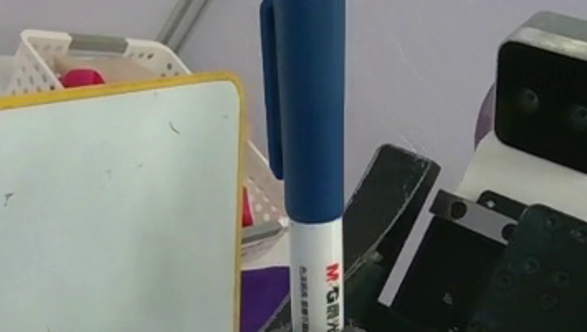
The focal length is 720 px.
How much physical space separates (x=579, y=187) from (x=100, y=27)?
0.818 meters

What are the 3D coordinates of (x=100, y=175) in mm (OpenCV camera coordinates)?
(-111, 7, 419)

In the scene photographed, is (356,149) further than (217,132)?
Yes

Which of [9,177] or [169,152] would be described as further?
[169,152]

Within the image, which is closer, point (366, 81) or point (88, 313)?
point (88, 313)

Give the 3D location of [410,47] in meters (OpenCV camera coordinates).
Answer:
(0.144, -0.143, 0.886)

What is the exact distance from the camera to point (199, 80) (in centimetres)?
48.8

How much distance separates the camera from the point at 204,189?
511 millimetres

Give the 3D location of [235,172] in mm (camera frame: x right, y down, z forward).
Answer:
(-43, 6, 541)

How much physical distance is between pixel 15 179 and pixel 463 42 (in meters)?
0.609

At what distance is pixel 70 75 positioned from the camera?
0.695 metres

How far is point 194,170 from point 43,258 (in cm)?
13.4

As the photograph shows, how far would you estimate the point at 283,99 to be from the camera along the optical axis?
0.406ft

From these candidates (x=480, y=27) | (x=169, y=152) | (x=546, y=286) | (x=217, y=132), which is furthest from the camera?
(x=480, y=27)

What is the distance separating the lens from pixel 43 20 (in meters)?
0.873

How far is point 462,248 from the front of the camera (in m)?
0.237

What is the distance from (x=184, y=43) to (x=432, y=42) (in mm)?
375

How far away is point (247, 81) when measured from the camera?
101.4 cm

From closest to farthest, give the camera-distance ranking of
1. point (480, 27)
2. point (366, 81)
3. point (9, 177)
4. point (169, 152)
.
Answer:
1. point (9, 177)
2. point (169, 152)
3. point (480, 27)
4. point (366, 81)

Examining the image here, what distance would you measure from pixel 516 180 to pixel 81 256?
268 millimetres

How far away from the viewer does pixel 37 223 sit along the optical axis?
38.4cm

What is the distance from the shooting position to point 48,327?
1.316 feet

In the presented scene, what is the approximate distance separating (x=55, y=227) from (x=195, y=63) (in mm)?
685
